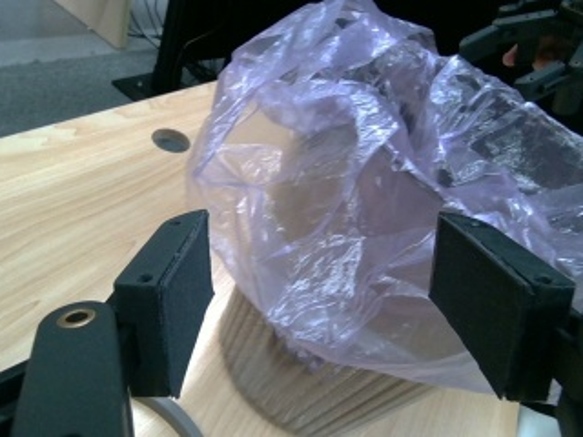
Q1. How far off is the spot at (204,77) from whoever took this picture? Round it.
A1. 69 inches.

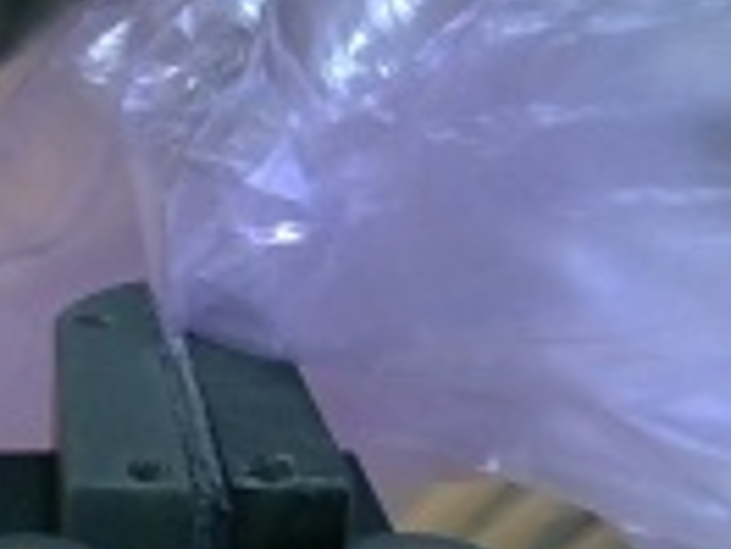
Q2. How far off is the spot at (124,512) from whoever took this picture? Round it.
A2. 3 inches.

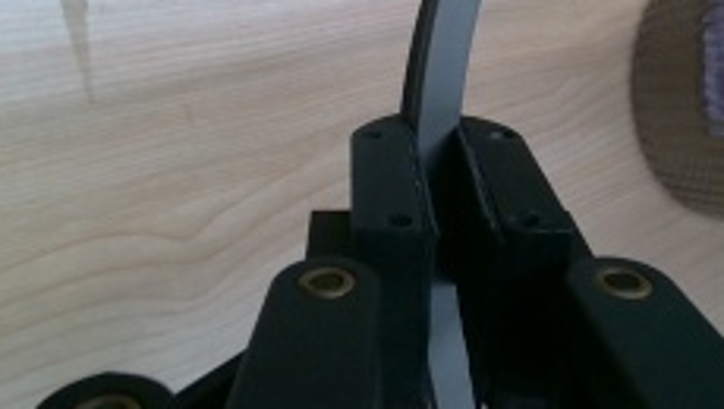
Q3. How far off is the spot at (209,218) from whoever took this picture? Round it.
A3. 11 inches.

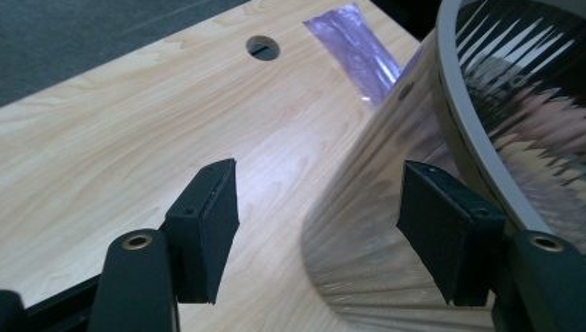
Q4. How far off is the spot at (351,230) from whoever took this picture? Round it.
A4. 9 inches.

